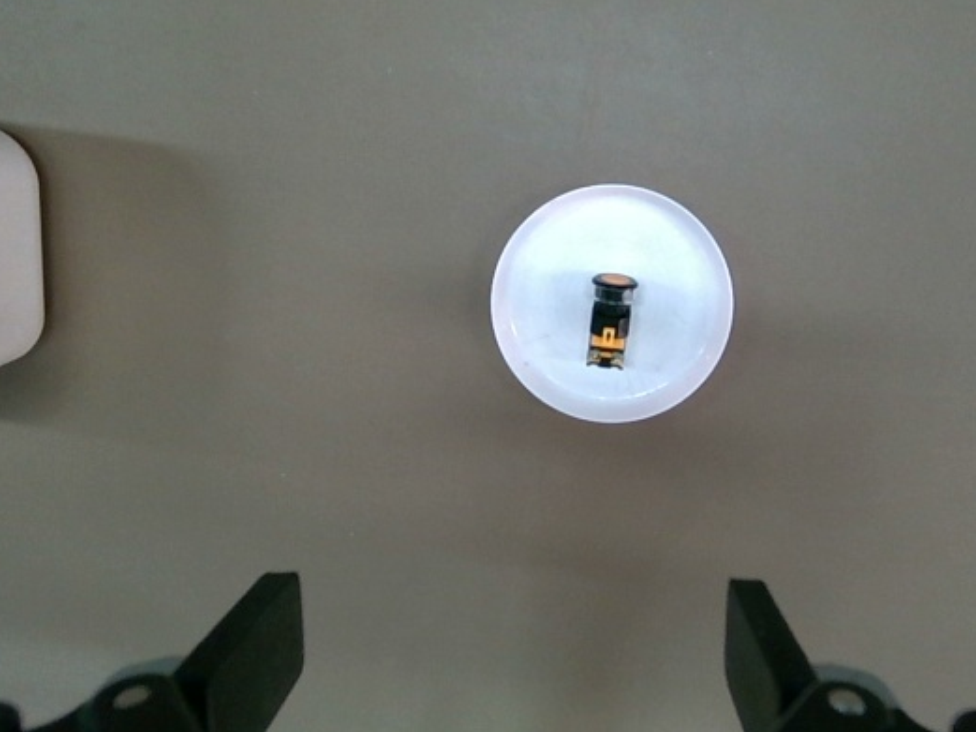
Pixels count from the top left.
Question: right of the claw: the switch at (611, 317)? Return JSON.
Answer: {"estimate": true}

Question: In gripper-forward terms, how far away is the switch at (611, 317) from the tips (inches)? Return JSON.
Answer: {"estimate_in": 14.9}

